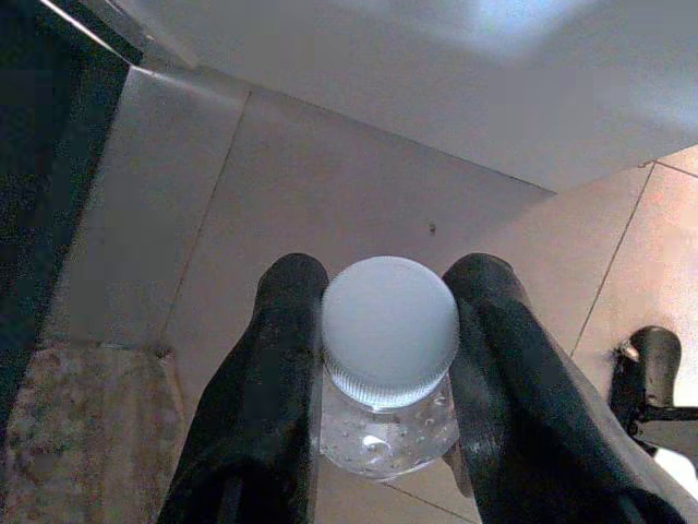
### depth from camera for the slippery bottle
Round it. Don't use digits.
eight centimetres

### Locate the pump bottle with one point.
pump bottle not visible

